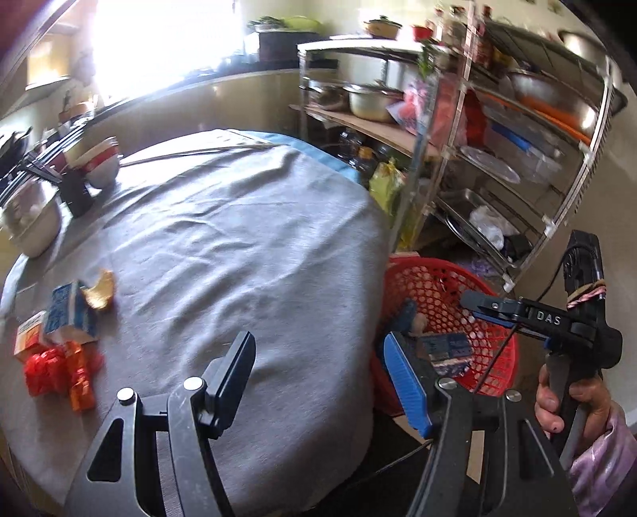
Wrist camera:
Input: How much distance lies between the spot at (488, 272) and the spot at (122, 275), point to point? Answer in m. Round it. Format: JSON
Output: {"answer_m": 0.90}
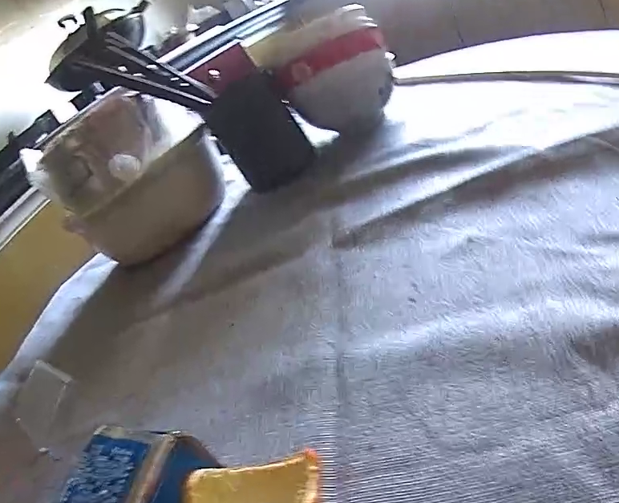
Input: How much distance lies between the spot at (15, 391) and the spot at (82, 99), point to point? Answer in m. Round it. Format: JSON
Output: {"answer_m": 0.96}
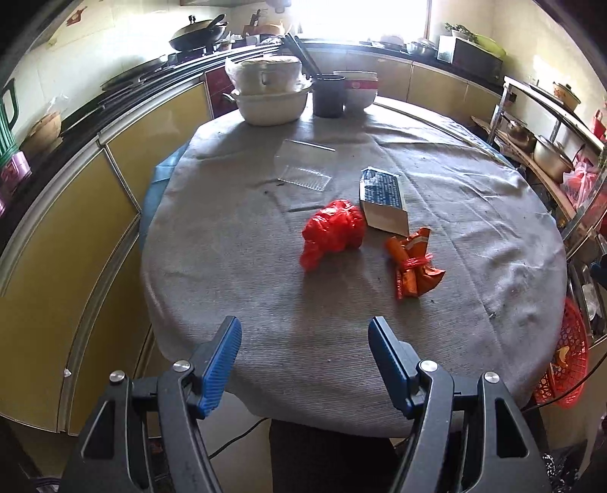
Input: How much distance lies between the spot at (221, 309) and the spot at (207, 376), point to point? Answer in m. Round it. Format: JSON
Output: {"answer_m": 0.15}
